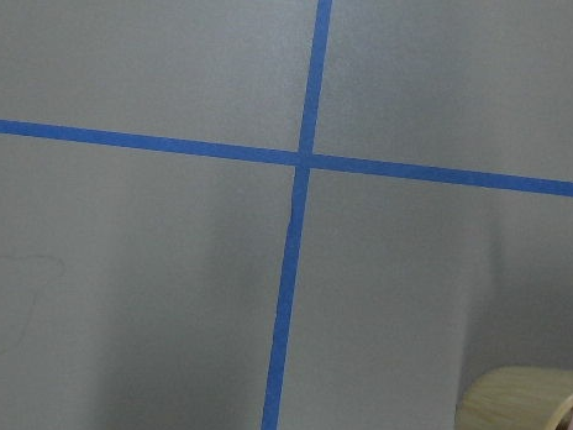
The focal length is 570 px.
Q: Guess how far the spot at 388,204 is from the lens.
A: about 0.391 meters
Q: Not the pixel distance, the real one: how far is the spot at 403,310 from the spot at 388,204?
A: about 0.072 meters
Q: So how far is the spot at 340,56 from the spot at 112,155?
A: about 0.177 meters
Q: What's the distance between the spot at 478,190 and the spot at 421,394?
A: about 0.141 meters
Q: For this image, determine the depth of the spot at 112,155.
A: about 0.402 meters
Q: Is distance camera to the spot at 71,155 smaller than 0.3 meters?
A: no
